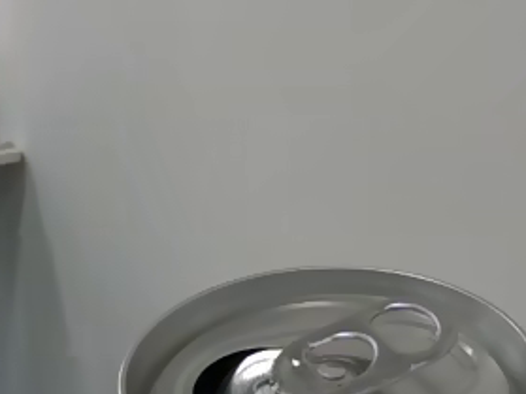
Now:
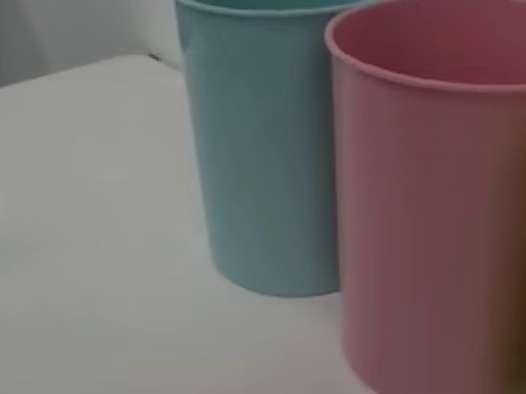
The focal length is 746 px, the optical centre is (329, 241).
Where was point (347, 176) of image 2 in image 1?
out of view
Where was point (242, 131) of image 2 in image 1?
out of view
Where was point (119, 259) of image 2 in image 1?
out of view
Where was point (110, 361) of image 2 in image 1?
out of view
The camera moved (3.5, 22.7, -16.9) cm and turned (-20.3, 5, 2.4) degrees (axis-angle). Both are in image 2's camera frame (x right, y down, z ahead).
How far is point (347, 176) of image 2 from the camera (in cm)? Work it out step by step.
In image 1: out of view, so can't triangulate
Depth ≈ 42.3 cm
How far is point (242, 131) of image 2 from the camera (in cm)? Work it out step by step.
In image 1: out of view, so can't triangulate
Depth ≈ 50.0 cm
